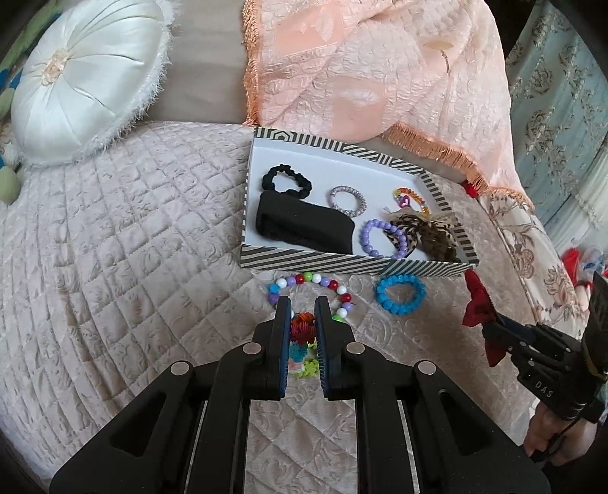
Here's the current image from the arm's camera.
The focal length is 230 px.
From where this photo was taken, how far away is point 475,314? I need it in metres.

approx. 0.161 metres

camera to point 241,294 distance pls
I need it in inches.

approx. 7.8 inches

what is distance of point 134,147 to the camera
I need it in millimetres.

approx. 282 millimetres

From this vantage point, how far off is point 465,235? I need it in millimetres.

approx. 307 millimetres

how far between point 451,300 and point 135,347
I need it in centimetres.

approx. 35.7 centimetres

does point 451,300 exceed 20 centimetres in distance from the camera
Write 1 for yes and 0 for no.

1

